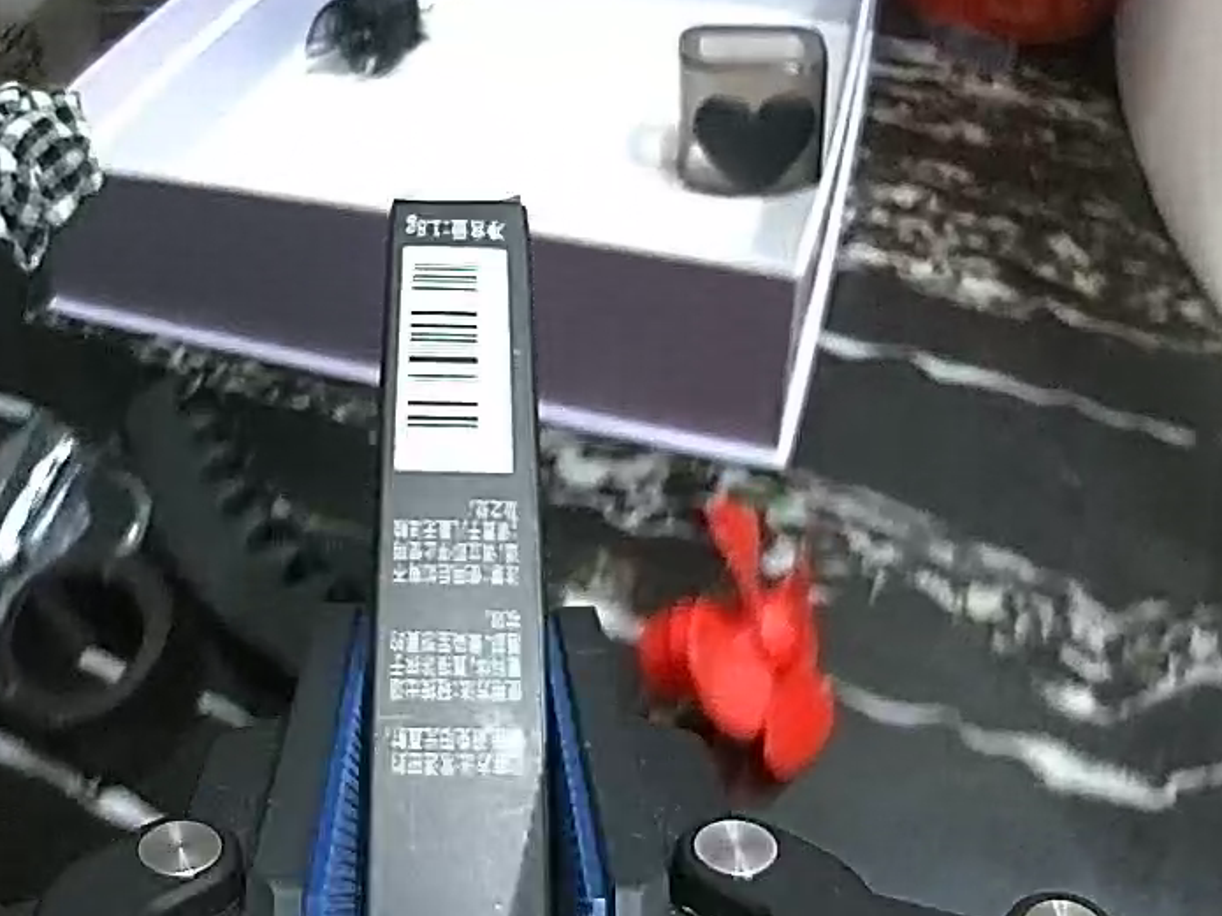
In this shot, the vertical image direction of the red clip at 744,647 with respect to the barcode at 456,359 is down.
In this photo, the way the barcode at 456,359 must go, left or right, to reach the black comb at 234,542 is left.
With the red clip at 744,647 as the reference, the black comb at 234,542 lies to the left in the picture.
